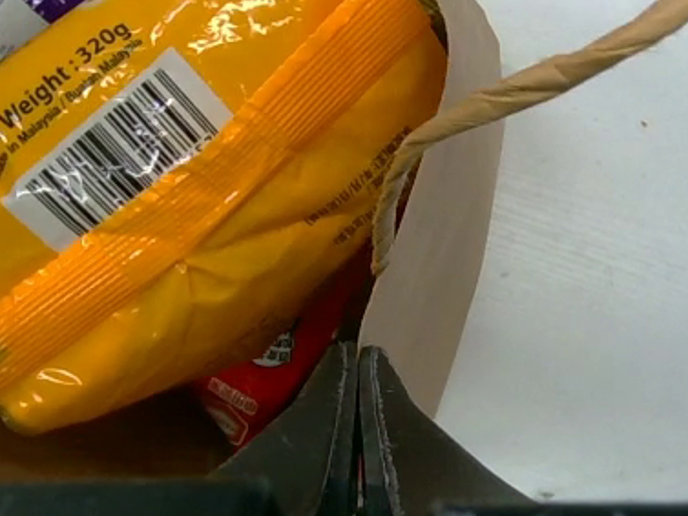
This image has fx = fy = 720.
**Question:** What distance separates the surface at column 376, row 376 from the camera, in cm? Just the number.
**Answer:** 12.7

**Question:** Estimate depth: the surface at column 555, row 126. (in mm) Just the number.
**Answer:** 449

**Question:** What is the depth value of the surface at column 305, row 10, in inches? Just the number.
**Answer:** 5.7

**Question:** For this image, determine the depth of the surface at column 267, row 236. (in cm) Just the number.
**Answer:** 15.2

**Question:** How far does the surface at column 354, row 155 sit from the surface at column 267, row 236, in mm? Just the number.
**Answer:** 25

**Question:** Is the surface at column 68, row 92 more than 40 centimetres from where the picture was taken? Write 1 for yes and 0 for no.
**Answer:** 0

